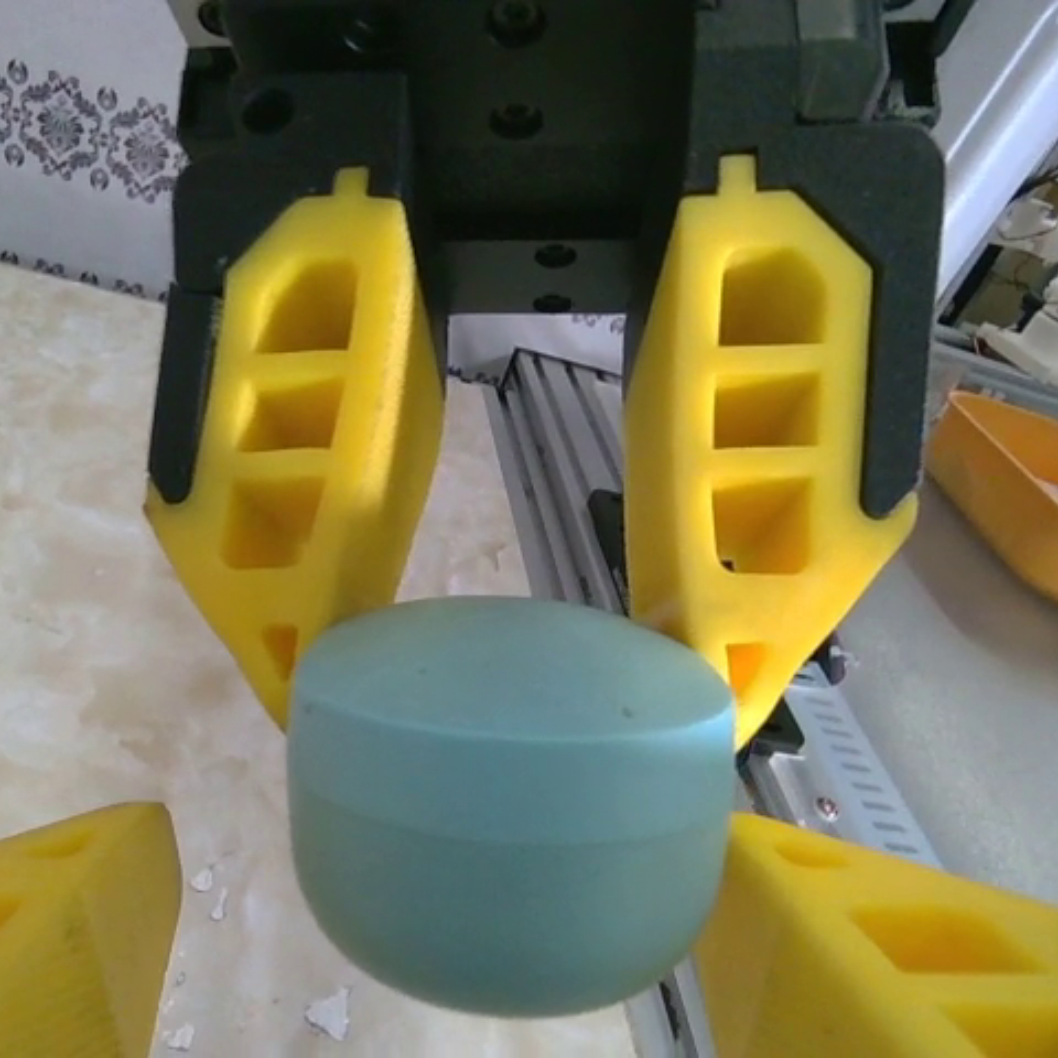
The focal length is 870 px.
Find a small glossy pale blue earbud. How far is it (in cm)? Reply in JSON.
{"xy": [512, 765], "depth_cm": 6.2}
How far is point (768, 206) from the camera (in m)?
0.09
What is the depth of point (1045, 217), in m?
1.09
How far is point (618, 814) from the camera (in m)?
0.06
